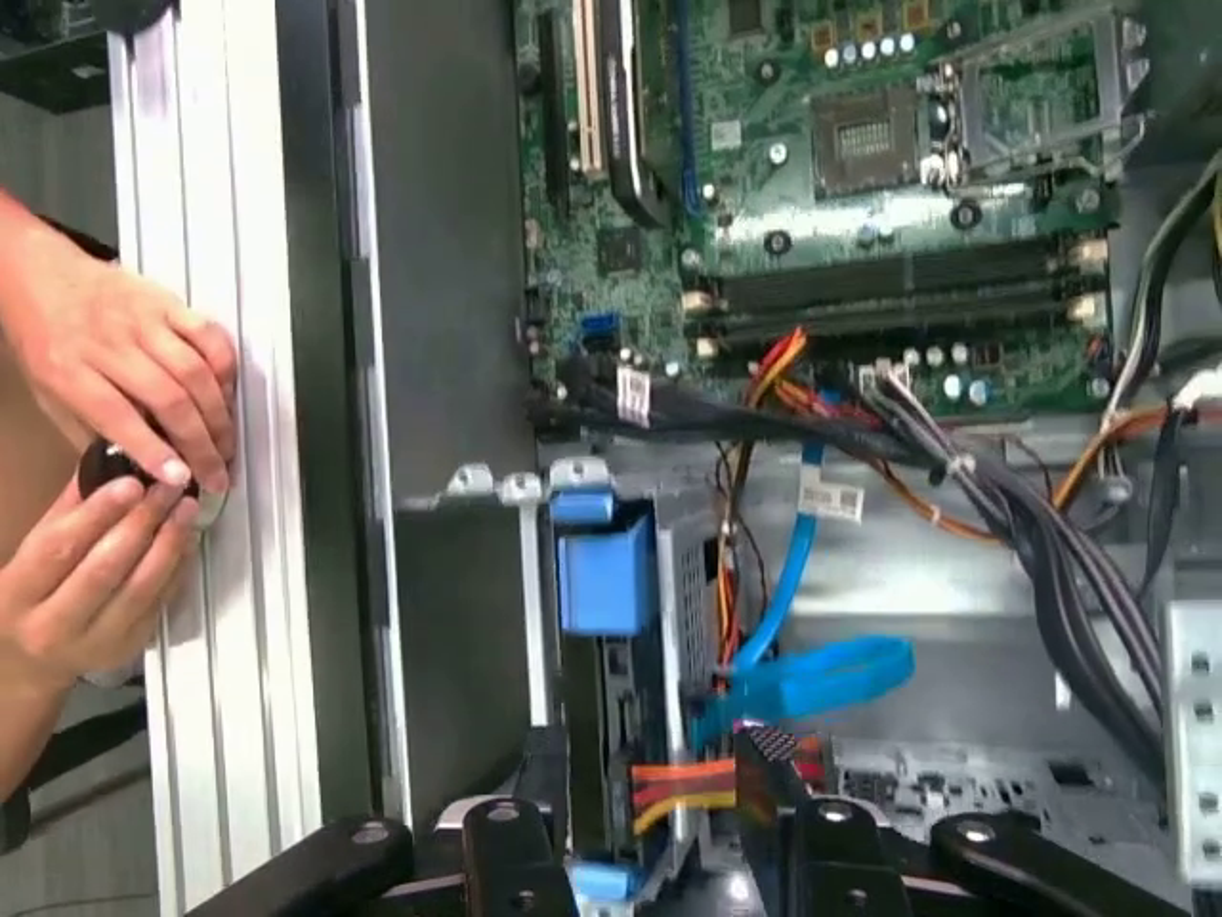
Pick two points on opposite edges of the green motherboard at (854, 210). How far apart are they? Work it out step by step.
Physical size: about 24.9 cm
Opposite edges: (526, 210), (1116, 210)
Size in the image = 1116 - 526 = 590 px
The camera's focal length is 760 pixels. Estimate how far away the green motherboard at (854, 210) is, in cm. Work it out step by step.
Depth = focal length * physical size / size in the image = 760 * 24.9 / 590 = 32.1 cm
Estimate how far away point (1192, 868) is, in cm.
16.3
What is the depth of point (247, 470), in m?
0.45
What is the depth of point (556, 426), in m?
0.36
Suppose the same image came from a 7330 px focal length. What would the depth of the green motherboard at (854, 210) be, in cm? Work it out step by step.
Depth = focal length * physical size / size in the image = 7330 * 24.9 / 590 = 309.4 cm
